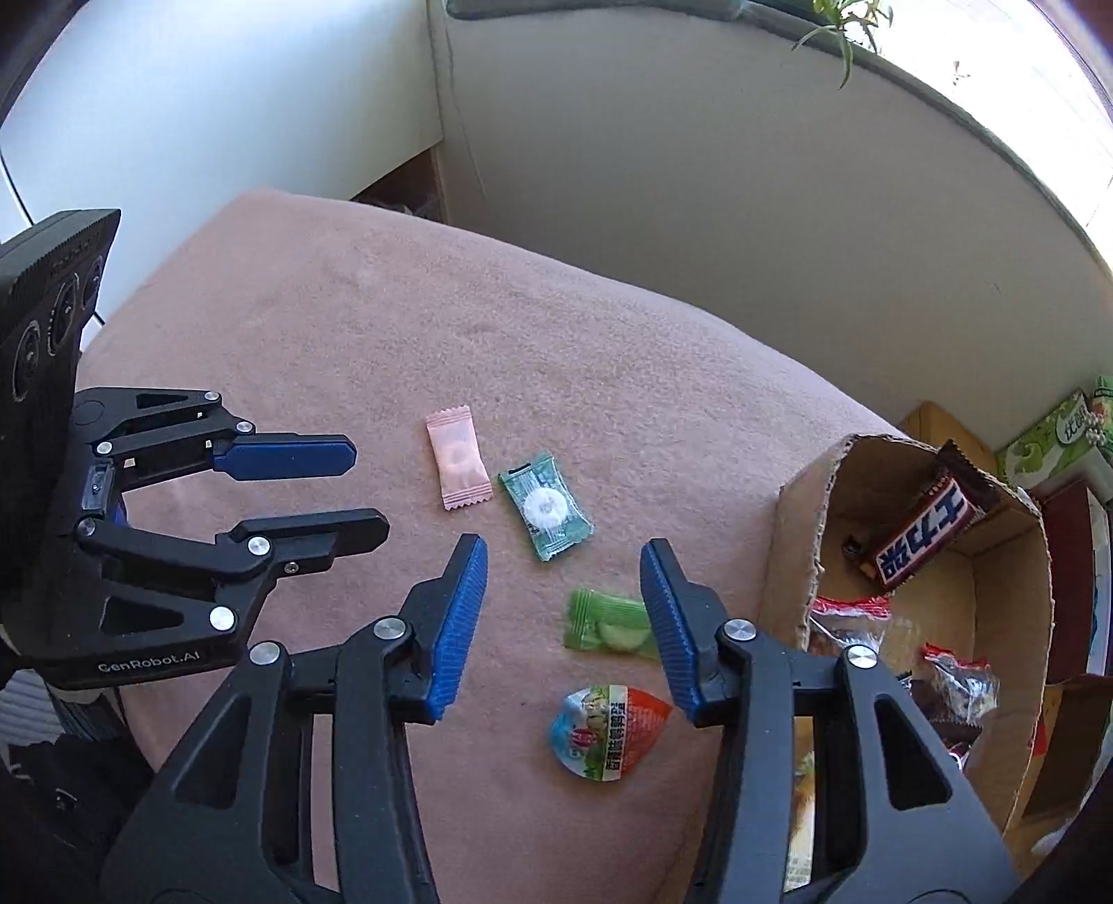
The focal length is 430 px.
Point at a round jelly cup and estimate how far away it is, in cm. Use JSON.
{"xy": [609, 727], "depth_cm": 12.6}
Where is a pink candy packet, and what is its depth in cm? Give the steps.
Position in the image: (458, 458)
Edges: (436, 463), (479, 452)
Apparent size = sqrt((479 - 436)^2 + (463 - 452)^2) = 44 px
Actual size ≈ 2.1 cm
Distance = focal length * actual size / apparent size = 430 * 2.1 / 44 = 20.5 cm
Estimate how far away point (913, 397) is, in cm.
54.6
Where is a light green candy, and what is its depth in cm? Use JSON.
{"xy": [609, 620], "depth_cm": 15.6}
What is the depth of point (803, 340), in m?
0.605
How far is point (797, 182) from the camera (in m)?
0.412
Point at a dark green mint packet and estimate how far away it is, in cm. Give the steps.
Position in the image: (547, 505)
Edges: (522, 517), (570, 493)
Apparent size = sqrt((570 - 522)^2 + (517 - 493)^2) = 54 px
Actual size ≈ 2.3 cm
Distance = focal length * actual size / apparent size = 430 * 2.3 / 54 = 18.3 cm
